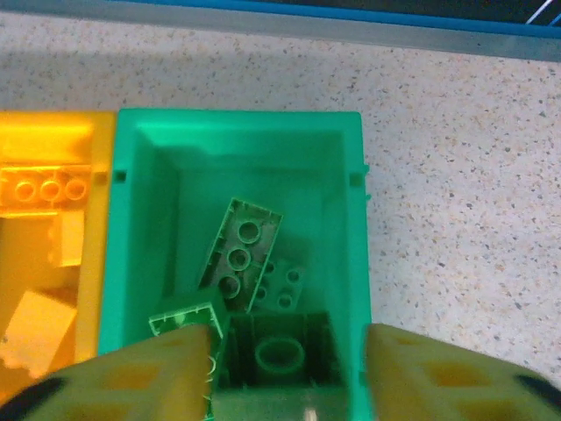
Prompt: Between the green bin @ column 237, row 123 and the green brick @ column 280, row 358, what's closest to the camera?
Response: the green brick

Prompt: 500 millimeters: is the surface at column 159, row 49 farther than that from the camera?
Response: no

Prompt: distance from camera to the surface at column 369, row 387?
Response: 90 millimeters

Prompt: camera to the surface at column 116, row 107 distance pls
Response: 251 millimeters

Prompt: Between the green bin @ column 237, row 123 and the green brick @ column 280, row 358, what's the distance?
Response: 114 millimeters

Prompt: Can you tell if the surface at column 117, row 330 is more than 100 millimeters away from the camera?
Response: yes

